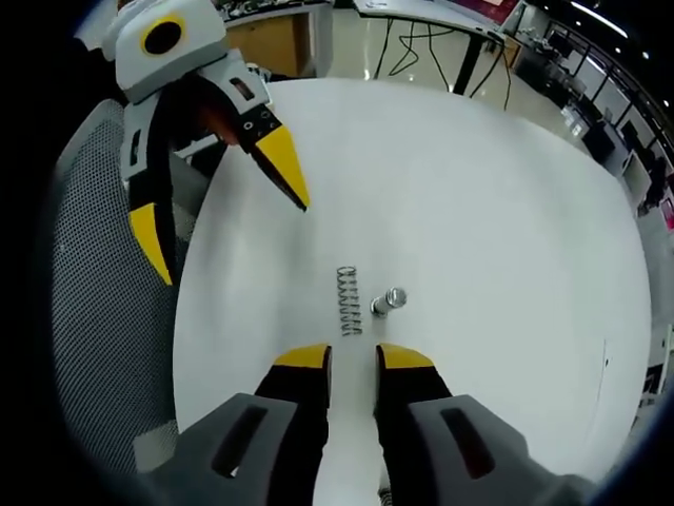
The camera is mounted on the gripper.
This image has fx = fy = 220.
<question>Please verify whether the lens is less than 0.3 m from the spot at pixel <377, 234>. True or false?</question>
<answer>True.</answer>
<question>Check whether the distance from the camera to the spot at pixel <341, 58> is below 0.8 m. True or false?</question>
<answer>False.</answer>
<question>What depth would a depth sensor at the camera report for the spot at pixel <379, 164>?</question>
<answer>0.220 m.</answer>
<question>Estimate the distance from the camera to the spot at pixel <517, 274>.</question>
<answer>0.176 m.</answer>
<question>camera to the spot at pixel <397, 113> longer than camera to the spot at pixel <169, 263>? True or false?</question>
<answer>True.</answer>
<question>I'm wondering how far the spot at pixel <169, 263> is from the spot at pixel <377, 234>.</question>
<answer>0.159 m.</answer>
